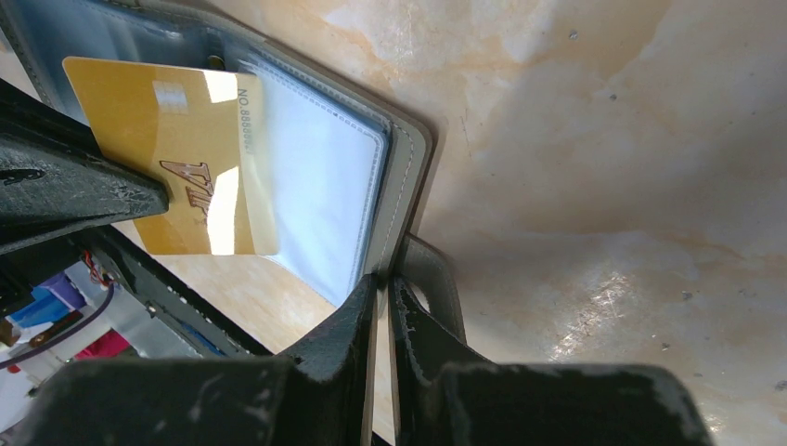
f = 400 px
Query: Swinging the camera right or left would put the gold card seen at [186, 158] closer to the centre of view. Which is it?
Result: left
Query: Sliding the camera sideways to centre the gold card seen at [186, 158], which way should it move, left or right?
Result: left
